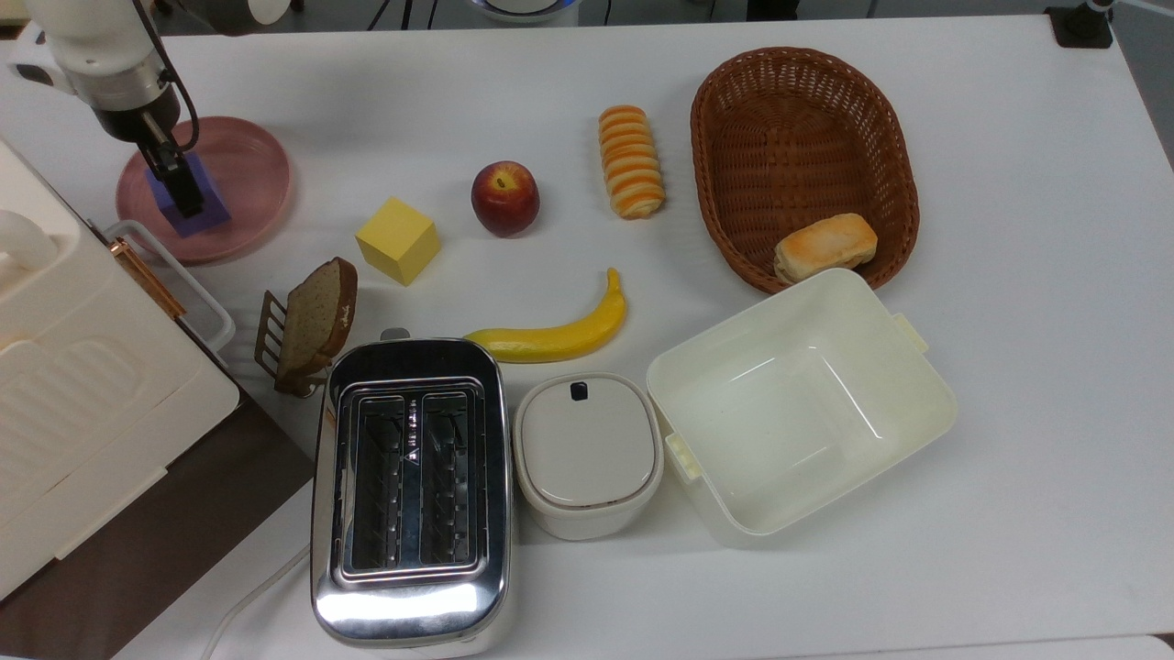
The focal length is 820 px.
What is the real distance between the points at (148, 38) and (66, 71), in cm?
7.2
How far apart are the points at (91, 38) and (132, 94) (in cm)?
7.1
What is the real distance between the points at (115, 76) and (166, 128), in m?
0.091
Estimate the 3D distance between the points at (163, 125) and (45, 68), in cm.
10.3
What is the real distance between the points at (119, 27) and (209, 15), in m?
0.070
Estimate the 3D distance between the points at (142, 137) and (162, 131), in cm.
1.9
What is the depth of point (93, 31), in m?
0.656
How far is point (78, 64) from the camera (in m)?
0.685
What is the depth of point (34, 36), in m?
0.721
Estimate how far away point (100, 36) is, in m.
0.663
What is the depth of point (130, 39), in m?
0.688
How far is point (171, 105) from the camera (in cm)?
78.2
